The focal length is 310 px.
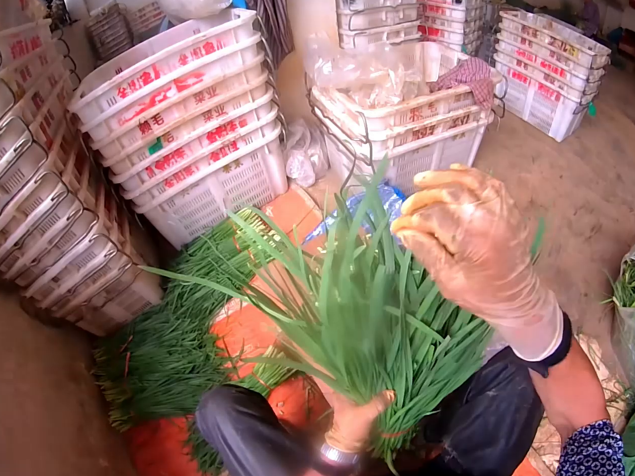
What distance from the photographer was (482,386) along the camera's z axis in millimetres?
482

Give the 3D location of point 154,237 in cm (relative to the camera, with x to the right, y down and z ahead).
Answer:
(-63.6, 0.1, 109.4)

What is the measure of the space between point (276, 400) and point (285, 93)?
4.000ft

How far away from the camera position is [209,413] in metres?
0.472

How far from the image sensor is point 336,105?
1021 millimetres

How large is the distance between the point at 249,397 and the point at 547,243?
1.238m

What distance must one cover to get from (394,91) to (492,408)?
81.2cm

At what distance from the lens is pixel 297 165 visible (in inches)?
50.33

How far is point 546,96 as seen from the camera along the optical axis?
1.238 metres

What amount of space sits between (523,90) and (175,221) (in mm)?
1964

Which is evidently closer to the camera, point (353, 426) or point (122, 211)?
point (353, 426)

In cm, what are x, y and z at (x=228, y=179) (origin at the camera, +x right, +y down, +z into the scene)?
(-34.0, -21.8, 114.0)

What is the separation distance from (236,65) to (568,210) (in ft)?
5.016

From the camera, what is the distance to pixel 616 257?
0.971m

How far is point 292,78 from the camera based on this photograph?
1.232 metres

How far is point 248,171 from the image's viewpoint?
3.854 feet

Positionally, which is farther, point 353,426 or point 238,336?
point 238,336

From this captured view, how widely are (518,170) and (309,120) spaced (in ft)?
3.443

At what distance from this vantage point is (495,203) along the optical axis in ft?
0.691

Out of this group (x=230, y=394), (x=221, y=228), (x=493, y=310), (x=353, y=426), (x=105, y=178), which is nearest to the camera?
(x=493, y=310)

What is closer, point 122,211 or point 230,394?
point 230,394

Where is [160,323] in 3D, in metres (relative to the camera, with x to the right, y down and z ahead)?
(-0.574, 0.307, 0.999)

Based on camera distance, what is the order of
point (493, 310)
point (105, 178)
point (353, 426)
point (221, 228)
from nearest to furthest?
point (493, 310) < point (353, 426) < point (105, 178) < point (221, 228)
